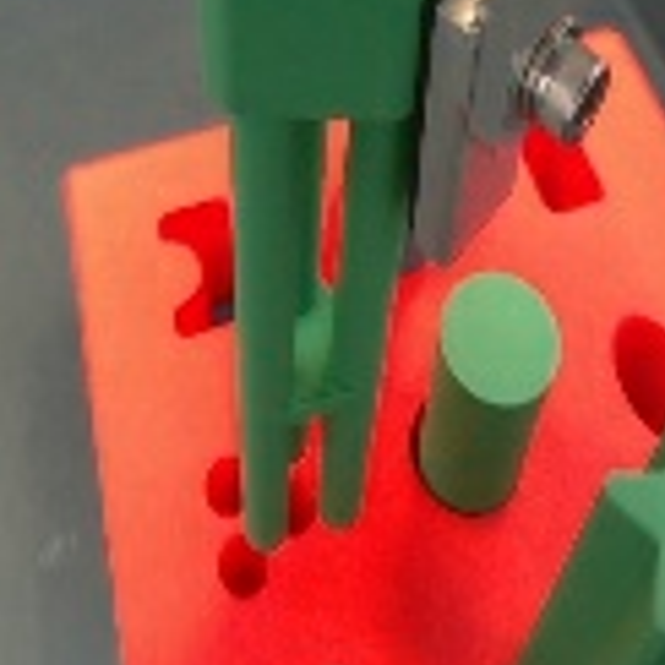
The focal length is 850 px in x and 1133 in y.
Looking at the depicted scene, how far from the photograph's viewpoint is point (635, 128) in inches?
13.03

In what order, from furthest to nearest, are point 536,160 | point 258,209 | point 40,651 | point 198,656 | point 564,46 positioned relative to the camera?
point 536,160 → point 40,651 → point 198,656 → point 258,209 → point 564,46

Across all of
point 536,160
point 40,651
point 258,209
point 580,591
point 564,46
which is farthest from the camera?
point 536,160

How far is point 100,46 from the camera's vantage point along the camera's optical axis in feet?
1.352

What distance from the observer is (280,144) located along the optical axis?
0.454ft

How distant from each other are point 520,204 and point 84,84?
0.215m

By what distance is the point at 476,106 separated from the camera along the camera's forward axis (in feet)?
0.391

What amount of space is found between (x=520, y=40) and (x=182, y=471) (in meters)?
0.177

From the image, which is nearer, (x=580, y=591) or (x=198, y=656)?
(x=580, y=591)

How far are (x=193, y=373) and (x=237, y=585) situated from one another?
0.053 metres

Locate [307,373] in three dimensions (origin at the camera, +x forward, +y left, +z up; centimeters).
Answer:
(19.1, 0.6, -0.7)

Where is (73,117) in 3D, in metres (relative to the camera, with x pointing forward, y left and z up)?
(0.392, 0.121, 0.076)

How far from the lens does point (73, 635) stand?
294 millimetres

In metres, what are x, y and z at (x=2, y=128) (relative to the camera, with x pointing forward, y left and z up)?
(0.388, 0.153, 0.071)

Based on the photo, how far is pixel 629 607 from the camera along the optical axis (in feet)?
0.541

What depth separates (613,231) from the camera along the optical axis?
0.310 m

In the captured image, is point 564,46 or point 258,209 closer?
point 564,46

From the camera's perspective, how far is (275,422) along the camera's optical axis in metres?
0.187

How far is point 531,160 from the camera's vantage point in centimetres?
34.9

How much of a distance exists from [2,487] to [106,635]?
0.060 m

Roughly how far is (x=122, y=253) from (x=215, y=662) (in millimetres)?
115

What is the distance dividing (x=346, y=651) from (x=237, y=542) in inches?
1.62

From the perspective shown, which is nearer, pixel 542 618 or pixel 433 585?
pixel 542 618
